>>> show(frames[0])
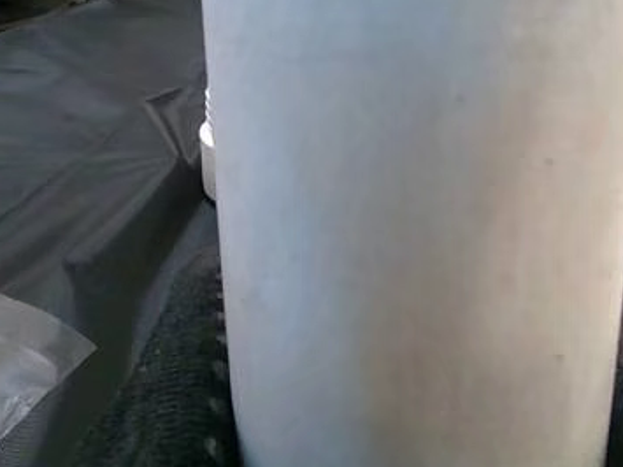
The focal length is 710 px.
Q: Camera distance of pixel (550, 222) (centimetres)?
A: approximately 5.2 cm
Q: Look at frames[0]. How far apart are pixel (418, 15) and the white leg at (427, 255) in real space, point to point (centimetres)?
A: approximately 1.8 cm
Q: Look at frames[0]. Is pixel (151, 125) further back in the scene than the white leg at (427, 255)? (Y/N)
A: Y
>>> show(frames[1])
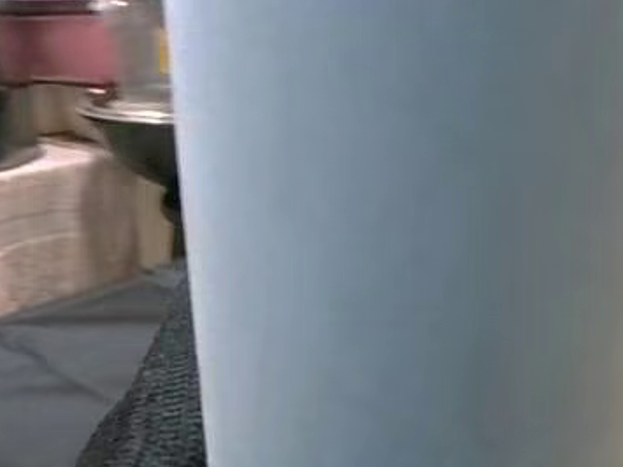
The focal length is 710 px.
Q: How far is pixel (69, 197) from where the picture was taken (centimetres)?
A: approximately 101.7 cm
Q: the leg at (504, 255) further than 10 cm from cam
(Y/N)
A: N
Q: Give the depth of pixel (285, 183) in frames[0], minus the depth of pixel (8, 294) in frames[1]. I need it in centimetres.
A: -91.8 cm
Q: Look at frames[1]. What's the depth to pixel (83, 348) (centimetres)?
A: approximately 44.1 cm
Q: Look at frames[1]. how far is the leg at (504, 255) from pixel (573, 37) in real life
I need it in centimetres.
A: approximately 1.5 cm
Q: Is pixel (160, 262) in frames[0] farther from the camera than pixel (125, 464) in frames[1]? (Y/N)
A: Y
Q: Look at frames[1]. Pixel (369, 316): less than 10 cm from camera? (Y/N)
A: Y
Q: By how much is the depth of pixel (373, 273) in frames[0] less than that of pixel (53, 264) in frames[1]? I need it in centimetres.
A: 96.2 cm
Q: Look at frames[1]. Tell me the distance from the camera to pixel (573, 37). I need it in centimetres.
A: approximately 4.4 cm
